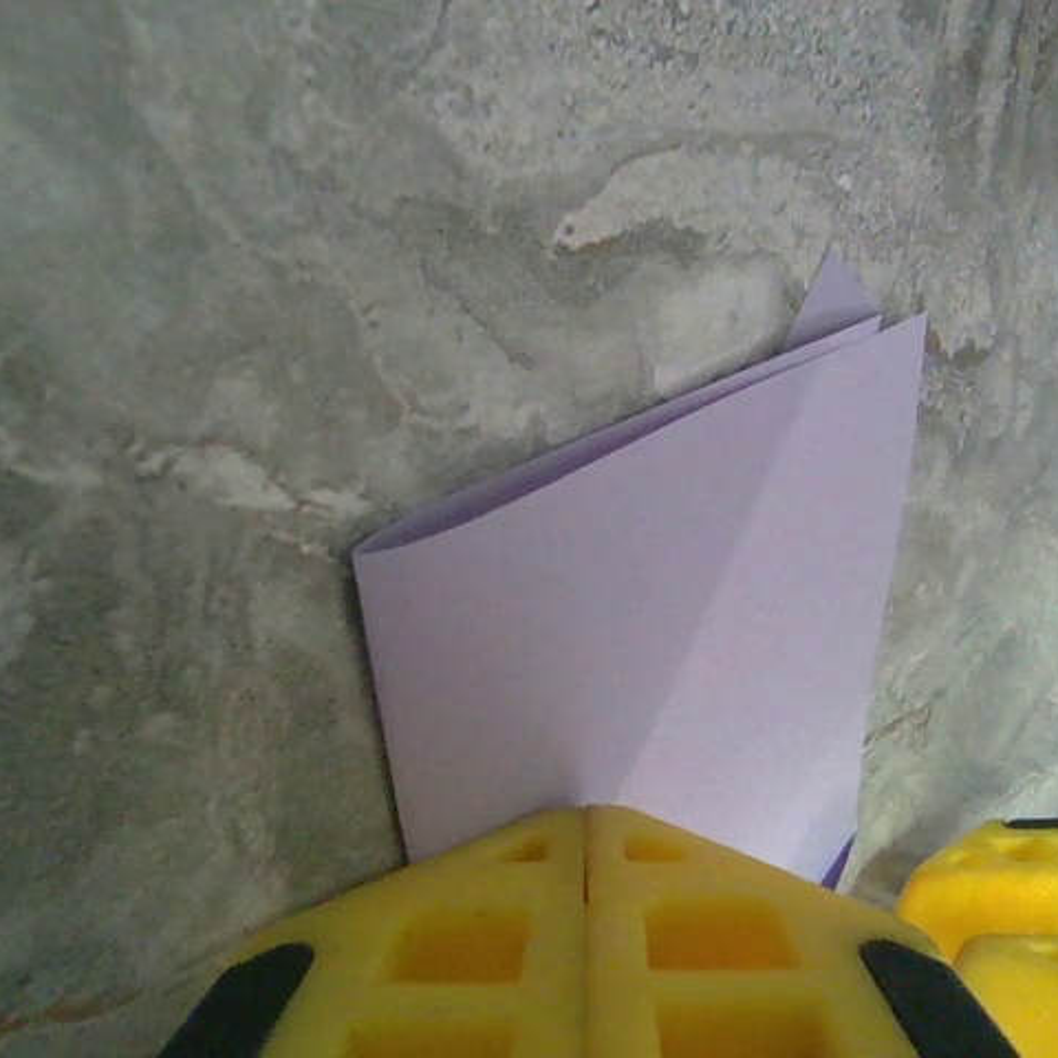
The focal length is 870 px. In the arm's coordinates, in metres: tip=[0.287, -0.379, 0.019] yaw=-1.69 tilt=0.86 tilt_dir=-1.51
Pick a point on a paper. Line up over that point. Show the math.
Paper: at (633, 622)
Going straight down, the gripper lands at: (560, 843)
Offset right in the image ~ 0.010 m
Offset up in the image ~ 0.023 m
Image right, in the arm's axes = (cos(yaw), sin(yaw)) = (cos(-1.69), sin(-1.69)) = (-0.119, -0.993)
Image up, in the arm's axes = (-sin(yaw), cos(yaw)) = (0.993, -0.119)
Move = offset right * image right + offset up * image up = 0.010 * (-0.119, -0.993) + 0.023 * (0.993, -0.119) = (0.022, -0.013) m
New position = tip + move = (0.287, -0.379) + (0.022, -0.013) = (0.309, -0.392) m
Distance to move = sqrt(0.022**2 + (-0.013)**2) = 0.026 m
Lined up before moving (within 0.02 m)? 0.026 >= 0.02, so no
